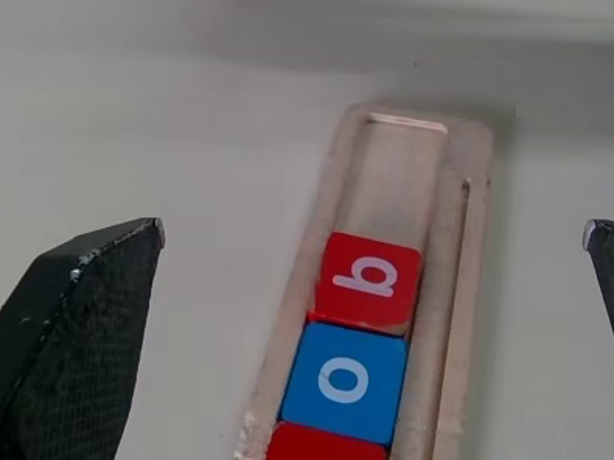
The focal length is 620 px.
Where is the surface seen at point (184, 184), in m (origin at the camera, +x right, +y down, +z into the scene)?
(-0.045, -0.017, 0.228)

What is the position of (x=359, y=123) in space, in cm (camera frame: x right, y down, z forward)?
(2.1, -4.2, 23.7)

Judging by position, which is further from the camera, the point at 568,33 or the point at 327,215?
the point at 568,33

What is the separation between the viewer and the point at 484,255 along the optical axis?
8.15 inches

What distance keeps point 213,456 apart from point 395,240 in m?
0.088

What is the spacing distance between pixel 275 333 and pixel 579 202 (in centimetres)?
11.9

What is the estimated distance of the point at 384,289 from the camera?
18.9 cm

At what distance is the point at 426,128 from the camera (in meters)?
0.236

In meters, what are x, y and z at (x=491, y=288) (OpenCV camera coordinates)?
(0.061, 0.019, 0.200)

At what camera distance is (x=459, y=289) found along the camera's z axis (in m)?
0.195

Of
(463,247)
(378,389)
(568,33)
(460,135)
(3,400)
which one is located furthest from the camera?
(568,33)

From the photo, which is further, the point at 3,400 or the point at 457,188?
the point at 457,188

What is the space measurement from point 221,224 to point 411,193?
0.223 ft

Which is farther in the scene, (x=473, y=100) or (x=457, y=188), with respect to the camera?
(x=473, y=100)

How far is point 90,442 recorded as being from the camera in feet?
0.247

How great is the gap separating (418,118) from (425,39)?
0.056 m

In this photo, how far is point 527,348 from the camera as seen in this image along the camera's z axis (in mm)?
189

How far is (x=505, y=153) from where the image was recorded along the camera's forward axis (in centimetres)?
23.2

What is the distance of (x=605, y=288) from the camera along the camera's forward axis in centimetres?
9.5

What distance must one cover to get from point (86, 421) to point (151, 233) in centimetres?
3.2

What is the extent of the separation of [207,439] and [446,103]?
0.517 ft

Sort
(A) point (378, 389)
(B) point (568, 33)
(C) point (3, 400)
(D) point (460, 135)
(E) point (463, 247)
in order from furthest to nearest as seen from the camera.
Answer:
(B) point (568, 33) > (D) point (460, 135) > (E) point (463, 247) > (A) point (378, 389) > (C) point (3, 400)

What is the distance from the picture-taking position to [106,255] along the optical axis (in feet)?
0.260
